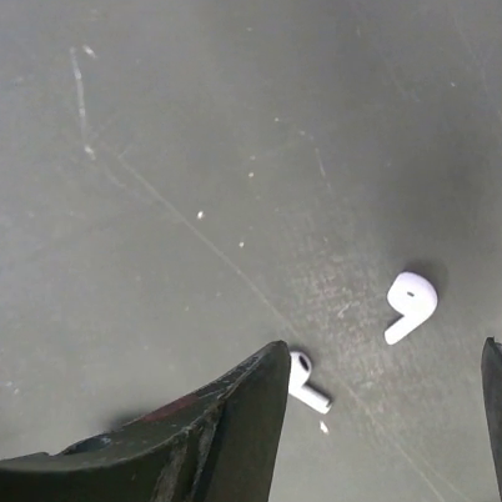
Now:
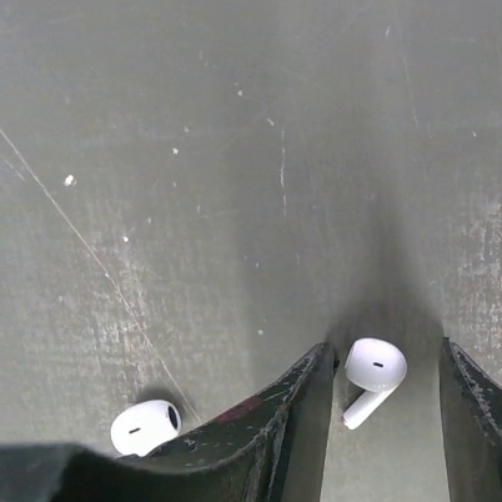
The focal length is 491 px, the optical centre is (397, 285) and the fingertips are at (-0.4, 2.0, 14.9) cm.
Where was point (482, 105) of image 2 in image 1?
[452, 58]
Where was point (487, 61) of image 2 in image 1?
[443, 20]
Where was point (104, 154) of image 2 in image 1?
[214, 190]
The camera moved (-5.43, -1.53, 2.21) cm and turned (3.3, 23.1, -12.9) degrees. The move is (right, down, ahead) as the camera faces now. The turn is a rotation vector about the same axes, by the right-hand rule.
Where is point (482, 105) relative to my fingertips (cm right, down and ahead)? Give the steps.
Match in image 1: (452, 58)
Lens distortion: small
With the camera's turn undone = (452, 58) rotated by (-3.3, -23.1, 12.9) degrees = (300, 84)
Disparity in x = 300 - 482 = -182 px
Pixels from centre = 300 - 397 = -97 px
Depth = (focal length * move right - pixels from centre * move ahead) / disparity = (491 * (-5.43) - (-97) * 2.21) / (-182) = (-2666.13 - (-214.37)) / (-182) = -2451.76 / (-182) = 13.5 cm
Right of the camera = (x - centre x) * depth / focal length = (482 - 397) * 13.5 / 491 = 2.3 cm
Down from the camera = (y - centre y) * depth / focal length = (105 - 285) * 13.5 / 491 = -4.9 cm
From the fingertips = (right, down, depth) - fingertips = (2.3, -4.9, 13.5) - (-0.4, 2.0, 14.9) = (2.7, -6.9, -1.4) cm
If I closed now, would that point be between the fingertips? no
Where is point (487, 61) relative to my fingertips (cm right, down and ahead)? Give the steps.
Match in image 1: (443, 20)
Lens distortion: small
With the camera's turn undone = (443, 20) rotated by (-3.3, -23.1, 12.9) degrees = (300, 45)
Disparity in x = 300 - 487 = -187 px
Pixels from centre = 300 - 397 = -97 px
Depth = (focal length * move right - pixels from centre * move ahead) / disparity = (491 * (-5.43) - (-97) * 2.21) / (-187) = (-2666.13 - (-214.37)) / (-187) = -2451.76 / (-187) = 13.1 cm
Right of the camera = (x - centre x) * depth / focal length = (487 - 397) * 13.1 / 491 = 2.4 cm
Down from the camera = (y - centre y) * depth / focal length = (61 - 285) * 13.1 / 491 = -6.0 cm
From the fingertips = (right, down, depth) - fingertips = (2.4, -6.0, 13.1) - (-0.4, 2.0, 14.9) = (2.8, -8.0, -1.8) cm
If I closed now, would that point be between the fingertips? no
